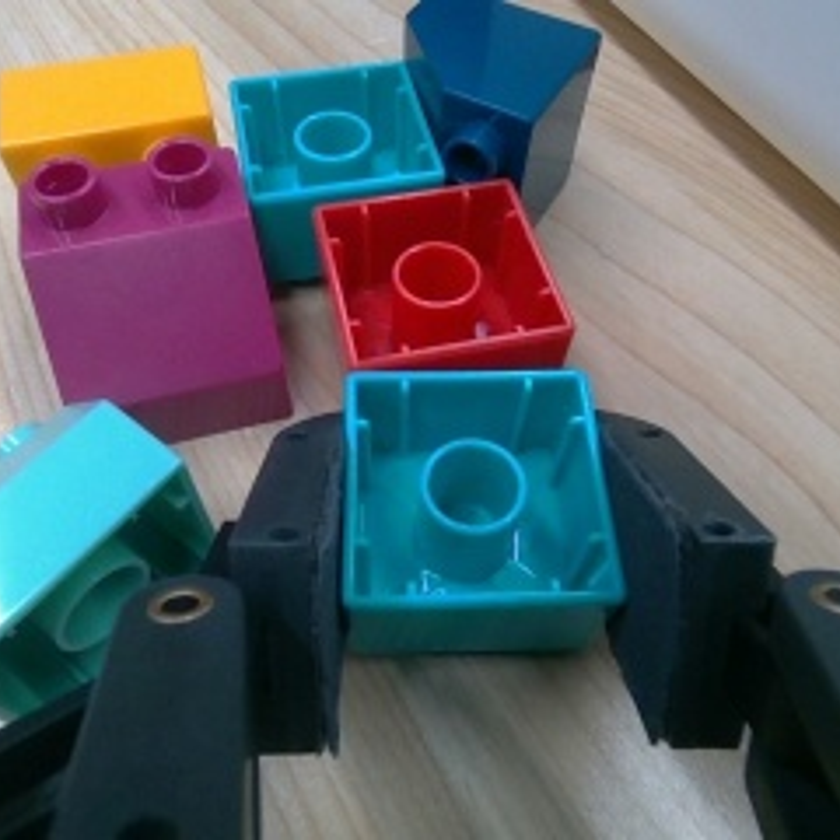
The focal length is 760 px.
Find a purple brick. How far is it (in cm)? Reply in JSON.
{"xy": [141, 257], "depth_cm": 10.5}
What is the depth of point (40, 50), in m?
0.17
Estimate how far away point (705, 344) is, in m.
0.13
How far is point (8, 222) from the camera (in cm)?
14.5
